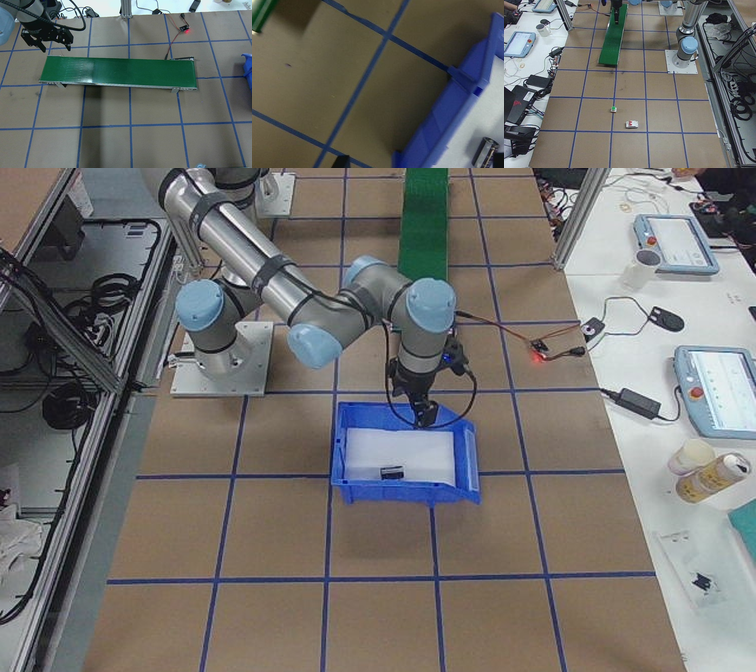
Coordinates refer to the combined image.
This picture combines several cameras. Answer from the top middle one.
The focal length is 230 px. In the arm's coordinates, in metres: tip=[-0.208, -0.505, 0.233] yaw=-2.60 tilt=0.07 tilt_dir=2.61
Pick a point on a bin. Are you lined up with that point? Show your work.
Bin: pixel (439, 133)
Going straight down, the gripper lands at: (405, 85)
Offset right in the picture ≈ 0.041 m
Offset up in the picture ≈ -0.047 m
Picture right, in the arm's axes = (cos(yaw), sin(yaw)) = (cos(-2.60), sin(-2.60)) = (-0.857, -0.516)
Picture up, in the arm's axes = (-sin(yaw), cos(yaw)) = (0.516, -0.857)
Move = offset right · picture right + offset up · picture up = 0.041 · (-0.857, -0.516) + (-0.047) · (0.516, -0.857) = (-0.059, 0.019) m
New position = tip + move = (-0.208, -0.505) + (-0.059, 0.019) = (-0.267, -0.486) m
Distance to move = √((-0.059)² + 0.019²) = 0.062 m
Lined up (within 0.02 m)? 0.062 ≥ 0.02, so no
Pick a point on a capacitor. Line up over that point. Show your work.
Capacitor: pixel (485, 154)
Going straight down, the gripper lands at: (405, 85)
Offset right in the picture ≈ 0.138 m
Offset up in the picture ≈ -0.125 m
Picture right, in the arm's axes = (cos(yaw), sin(yaw)) = (cos(-2.60), sin(-2.60)) = (-0.857, -0.516)
Picture up, in the arm's axes = (-sin(yaw), cos(yaw)) = (0.516, -0.857)
Move = offset right · picture right + offset up · picture up = 0.138 · (-0.857, -0.516) + (-0.125) · (0.516, -0.857) = (-0.183, 0.036) m
New position = tip + move = (-0.208, -0.505) + (-0.183, 0.036) = (-0.391, -0.469) m
Distance to move = √((-0.183)² + 0.036²) = 0.187 m
Lined up before moving (within 0.02 m)? 0.187 ≥ 0.02, so no
